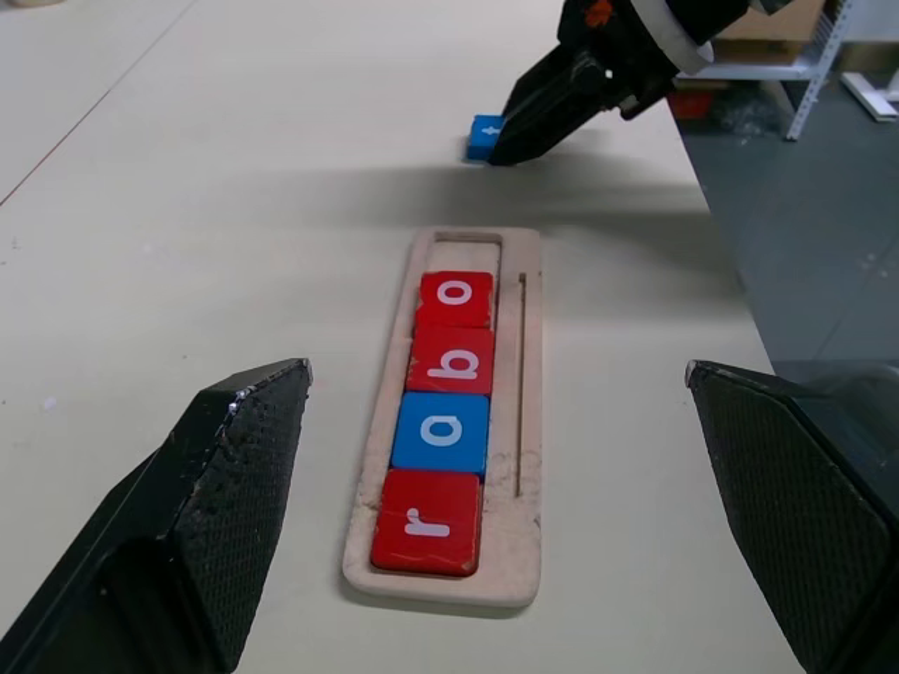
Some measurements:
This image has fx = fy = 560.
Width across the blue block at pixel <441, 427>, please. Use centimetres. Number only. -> 3.1
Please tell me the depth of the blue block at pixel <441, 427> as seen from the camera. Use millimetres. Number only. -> 191
